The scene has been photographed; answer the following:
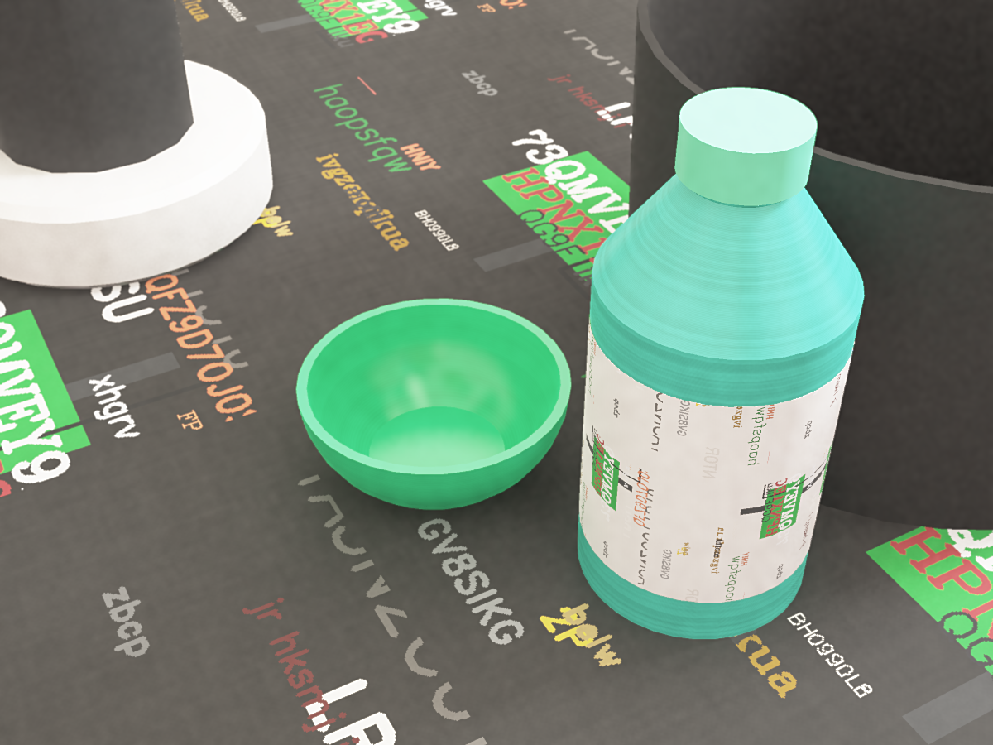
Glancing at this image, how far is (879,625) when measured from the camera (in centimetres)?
35.5

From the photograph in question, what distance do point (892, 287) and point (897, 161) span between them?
204 mm

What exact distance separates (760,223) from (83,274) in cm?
27.5

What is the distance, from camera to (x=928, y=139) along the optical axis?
0.51 meters

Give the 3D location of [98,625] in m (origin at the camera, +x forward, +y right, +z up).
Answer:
(0.355, -0.109, -0.069)

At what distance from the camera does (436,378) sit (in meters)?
0.42

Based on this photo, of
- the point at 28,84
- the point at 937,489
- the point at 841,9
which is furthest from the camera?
the point at 841,9

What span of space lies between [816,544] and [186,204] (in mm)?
249

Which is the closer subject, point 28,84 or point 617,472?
point 617,472

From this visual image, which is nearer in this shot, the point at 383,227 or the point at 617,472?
the point at 617,472

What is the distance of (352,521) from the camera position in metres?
0.39

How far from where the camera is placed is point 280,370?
44.0cm

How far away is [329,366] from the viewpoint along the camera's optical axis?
1.319ft

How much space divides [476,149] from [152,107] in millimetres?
143

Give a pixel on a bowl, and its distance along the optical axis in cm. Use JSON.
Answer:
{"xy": [434, 401], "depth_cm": 42.0}

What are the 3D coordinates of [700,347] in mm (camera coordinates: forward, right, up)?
(291, 46, 6)

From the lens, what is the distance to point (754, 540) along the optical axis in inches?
12.94

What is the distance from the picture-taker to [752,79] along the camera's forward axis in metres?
0.49
